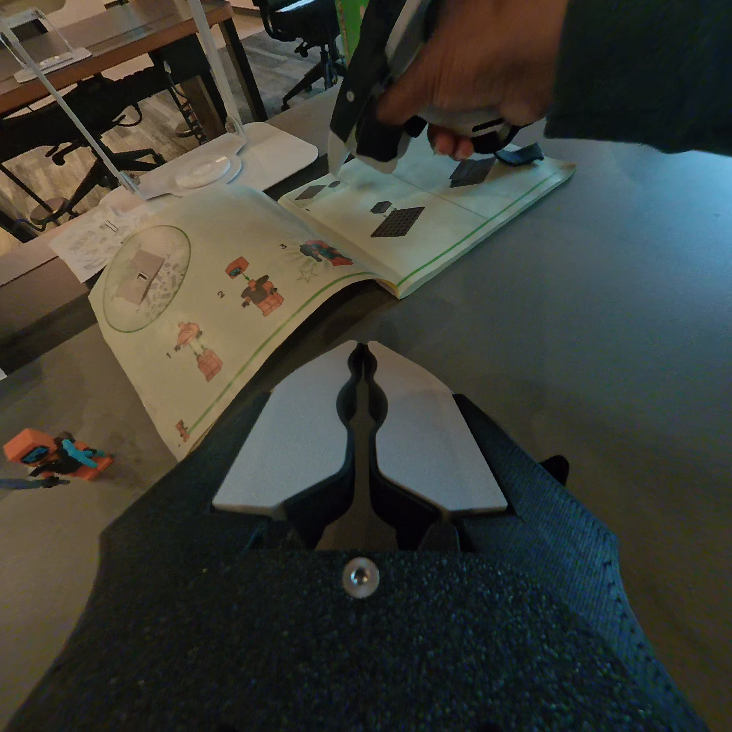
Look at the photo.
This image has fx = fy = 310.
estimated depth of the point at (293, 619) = 1.7 inches
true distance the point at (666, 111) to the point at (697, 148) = 1.1 inches
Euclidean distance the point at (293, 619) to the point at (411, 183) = 12.4 inches
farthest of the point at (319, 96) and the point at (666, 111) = the point at (319, 96)
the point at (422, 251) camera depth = 9.1 inches
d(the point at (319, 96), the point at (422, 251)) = 14.5 inches
